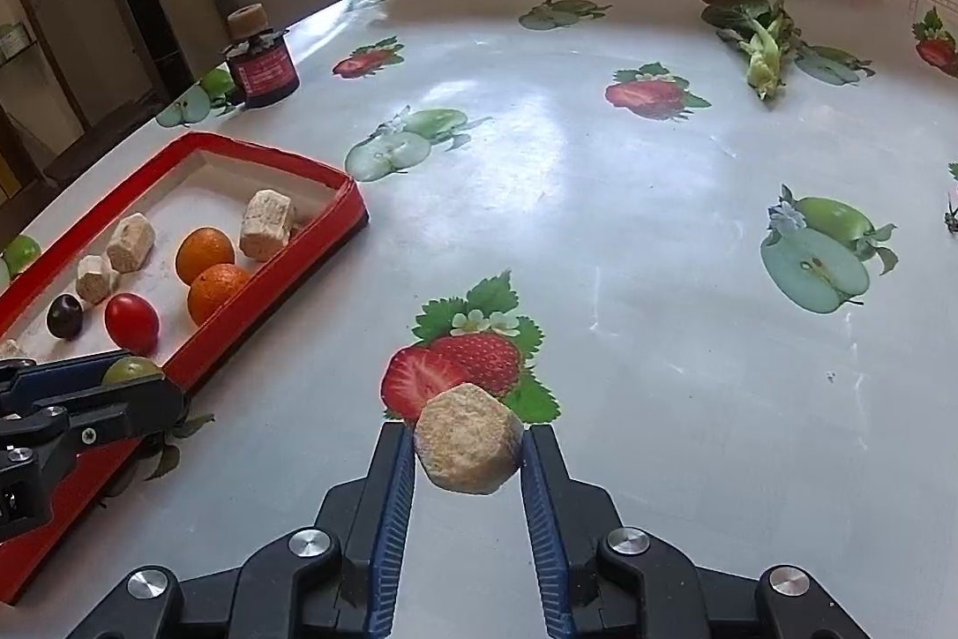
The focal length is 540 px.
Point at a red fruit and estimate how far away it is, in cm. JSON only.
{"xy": [416, 375], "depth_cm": 22.8}
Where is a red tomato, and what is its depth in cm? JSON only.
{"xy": [132, 323], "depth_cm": 24.5}
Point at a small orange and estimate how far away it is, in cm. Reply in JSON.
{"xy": [206, 247], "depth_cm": 26.7}
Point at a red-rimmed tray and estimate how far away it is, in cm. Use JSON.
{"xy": [216, 171], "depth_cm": 38.1}
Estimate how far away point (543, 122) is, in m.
0.343
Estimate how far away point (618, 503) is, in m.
0.176
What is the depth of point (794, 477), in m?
0.166
